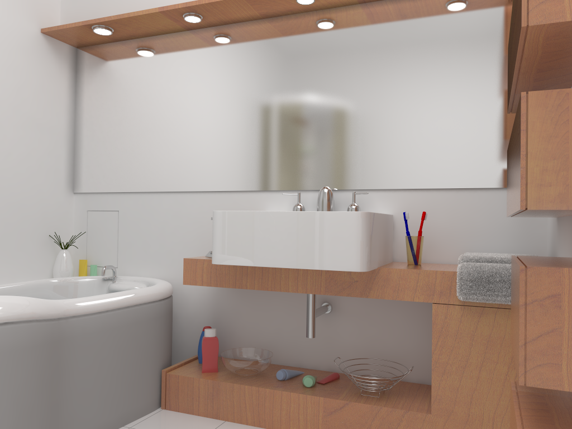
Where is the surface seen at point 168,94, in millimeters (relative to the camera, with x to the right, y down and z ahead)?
(-656, -668, 2762)

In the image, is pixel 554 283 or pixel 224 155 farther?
pixel 224 155

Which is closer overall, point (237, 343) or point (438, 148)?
point (438, 148)

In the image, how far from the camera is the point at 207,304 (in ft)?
8.68

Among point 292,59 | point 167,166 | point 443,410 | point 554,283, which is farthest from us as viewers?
point 167,166

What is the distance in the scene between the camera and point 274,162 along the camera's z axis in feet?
8.22

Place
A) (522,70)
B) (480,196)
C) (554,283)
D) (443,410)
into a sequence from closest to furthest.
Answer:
(554,283) < (522,70) < (443,410) < (480,196)

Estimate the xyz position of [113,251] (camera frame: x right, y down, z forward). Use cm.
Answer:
(-101, 21, 289)

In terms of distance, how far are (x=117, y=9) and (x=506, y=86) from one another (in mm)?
2067

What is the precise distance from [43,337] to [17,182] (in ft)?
4.33

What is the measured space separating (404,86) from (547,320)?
150 centimetres

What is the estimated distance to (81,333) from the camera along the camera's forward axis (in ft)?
6.26

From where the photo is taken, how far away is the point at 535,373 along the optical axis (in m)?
1.01

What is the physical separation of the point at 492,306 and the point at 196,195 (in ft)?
5.21

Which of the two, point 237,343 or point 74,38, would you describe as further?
point 74,38

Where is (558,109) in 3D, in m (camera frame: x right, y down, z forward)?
(0.55, -0.21, 1.00)

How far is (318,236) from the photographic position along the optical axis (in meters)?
1.84

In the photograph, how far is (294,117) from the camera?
2.47 m

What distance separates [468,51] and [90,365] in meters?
2.05

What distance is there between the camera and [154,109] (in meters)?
2.80

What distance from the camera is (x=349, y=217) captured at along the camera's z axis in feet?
5.90

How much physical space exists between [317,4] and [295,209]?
99 cm

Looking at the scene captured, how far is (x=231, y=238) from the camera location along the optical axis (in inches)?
78.0
